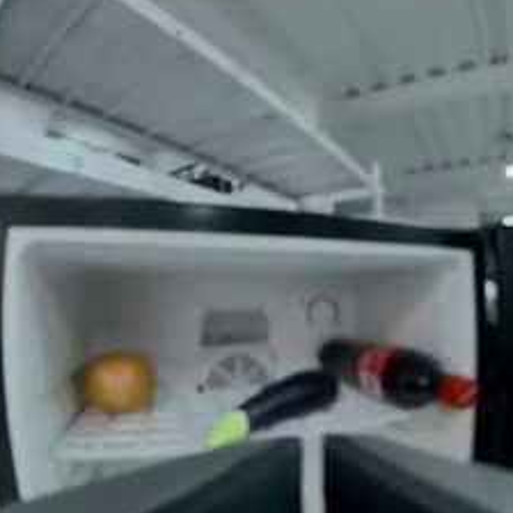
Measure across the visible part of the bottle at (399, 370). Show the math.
Physical size ~ 5.3 cm
Edge pixels: (391, 402), (405, 349)
Apparent size = sqrt((405 - 391)**2 + (402 - 349)**2) = 55 px
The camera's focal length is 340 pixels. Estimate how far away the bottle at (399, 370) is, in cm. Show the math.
Distance = focal length * physical size / apparent size = 340 * 5.3 / 55 = 32.8 cm
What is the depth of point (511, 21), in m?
1.726
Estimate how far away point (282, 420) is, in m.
0.282
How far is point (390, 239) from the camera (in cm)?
28.6
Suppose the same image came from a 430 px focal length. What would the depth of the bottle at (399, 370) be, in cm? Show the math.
Distance = focal length * physical size / apparent size = 430 * 5.3 / 55 = 41.4 cm
